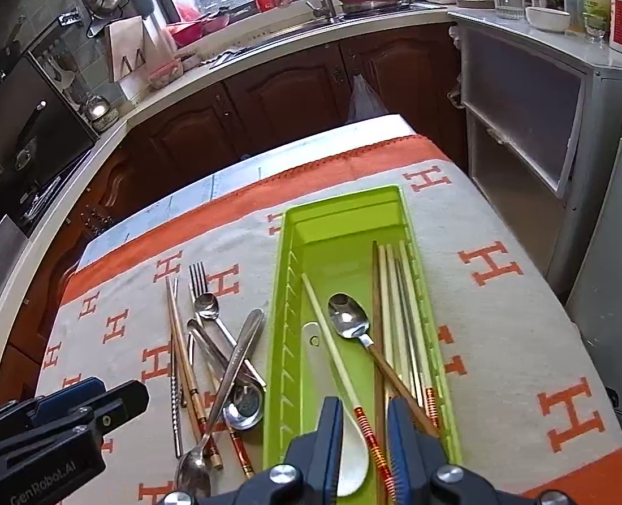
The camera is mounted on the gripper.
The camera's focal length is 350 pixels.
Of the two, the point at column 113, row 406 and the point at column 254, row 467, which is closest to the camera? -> The point at column 113, row 406
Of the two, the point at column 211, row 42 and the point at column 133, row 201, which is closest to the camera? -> The point at column 133, row 201
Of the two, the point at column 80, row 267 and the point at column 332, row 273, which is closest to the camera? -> The point at column 332, row 273
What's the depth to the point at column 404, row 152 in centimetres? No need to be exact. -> Approximately 45 centimeters
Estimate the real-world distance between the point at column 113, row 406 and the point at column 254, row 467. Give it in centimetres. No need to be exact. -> Approximately 13 centimeters
